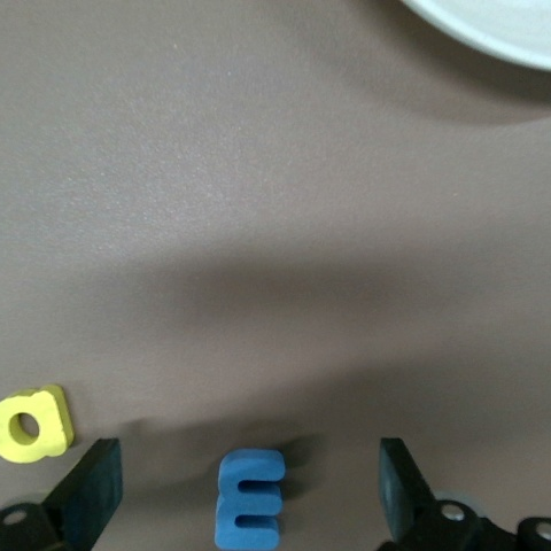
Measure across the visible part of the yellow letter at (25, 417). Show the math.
True span ≈ 2.6 cm
Edges: (19, 392), (37, 461)
Span in pixels = √((37 − 19)² + (461 − 392)²) = 71 px
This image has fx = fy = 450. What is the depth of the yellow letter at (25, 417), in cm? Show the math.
Depth = focal length × true span / span in pixels = 450 × 2.6 / 71 = 16.5 cm
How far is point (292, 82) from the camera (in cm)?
15.9
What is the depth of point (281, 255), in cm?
16.4
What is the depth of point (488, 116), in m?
0.166
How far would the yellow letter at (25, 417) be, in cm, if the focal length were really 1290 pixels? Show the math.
Depth = focal length × true span / span in pixels = 1290 × 2.6 / 71 = 47.2 cm
